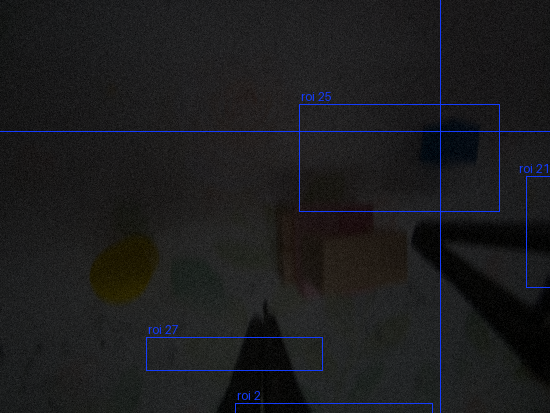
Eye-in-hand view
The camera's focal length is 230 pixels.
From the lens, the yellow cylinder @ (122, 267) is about 12.5 centimetres away.
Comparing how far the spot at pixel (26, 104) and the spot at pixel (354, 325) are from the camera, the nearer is the spot at pixel (26, 104).
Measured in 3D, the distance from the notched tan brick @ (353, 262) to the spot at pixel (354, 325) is 10.3 centimetres.
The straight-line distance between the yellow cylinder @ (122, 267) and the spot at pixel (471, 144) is 27.4 centimetres.
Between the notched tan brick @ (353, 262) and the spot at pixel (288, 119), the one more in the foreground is the notched tan brick @ (353, 262).
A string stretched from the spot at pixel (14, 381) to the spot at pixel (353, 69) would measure 31.4 centimetres.
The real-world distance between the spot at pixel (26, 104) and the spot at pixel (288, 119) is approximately 16.9 centimetres.
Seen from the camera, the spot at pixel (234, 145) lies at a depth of 17.0 centimetres.
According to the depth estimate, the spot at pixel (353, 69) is 19.8 centimetres from the camera.
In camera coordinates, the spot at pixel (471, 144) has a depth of 20.3 centimetres.
